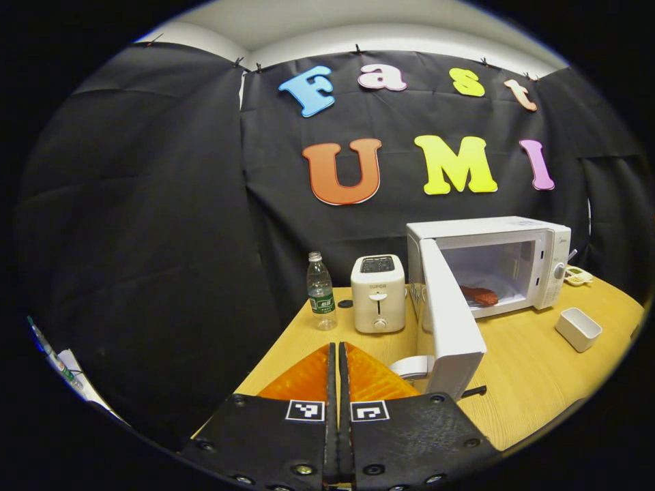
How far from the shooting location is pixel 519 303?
35.4 centimetres

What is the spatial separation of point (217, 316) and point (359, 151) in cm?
88.7

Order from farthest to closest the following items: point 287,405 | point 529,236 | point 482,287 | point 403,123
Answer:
point 403,123, point 482,287, point 529,236, point 287,405

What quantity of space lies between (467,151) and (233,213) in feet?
3.246

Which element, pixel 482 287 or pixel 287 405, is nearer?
pixel 287 405

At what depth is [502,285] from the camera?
45.2cm

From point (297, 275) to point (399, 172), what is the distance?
61.8cm

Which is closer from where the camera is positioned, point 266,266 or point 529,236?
point 529,236

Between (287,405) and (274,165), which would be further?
(274,165)

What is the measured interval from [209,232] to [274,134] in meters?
0.524

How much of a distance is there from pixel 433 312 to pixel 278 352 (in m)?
0.401

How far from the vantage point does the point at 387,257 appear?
0.578 meters

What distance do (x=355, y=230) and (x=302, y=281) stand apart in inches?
12.55

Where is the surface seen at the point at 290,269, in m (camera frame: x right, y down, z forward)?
(-0.152, 0.111, 0.873)

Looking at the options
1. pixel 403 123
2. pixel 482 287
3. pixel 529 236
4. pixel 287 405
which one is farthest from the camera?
pixel 403 123

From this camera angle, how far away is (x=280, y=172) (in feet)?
2.645

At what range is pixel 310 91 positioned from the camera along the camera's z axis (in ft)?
2.436

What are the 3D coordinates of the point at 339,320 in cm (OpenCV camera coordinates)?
(3.0, 22.5, 54.6)

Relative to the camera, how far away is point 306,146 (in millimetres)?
791

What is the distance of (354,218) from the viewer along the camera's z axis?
80.6 cm

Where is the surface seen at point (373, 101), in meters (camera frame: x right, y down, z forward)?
(0.182, -0.699, 0.726)

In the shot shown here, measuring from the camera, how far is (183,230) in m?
0.608

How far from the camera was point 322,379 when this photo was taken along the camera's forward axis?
0.094 meters
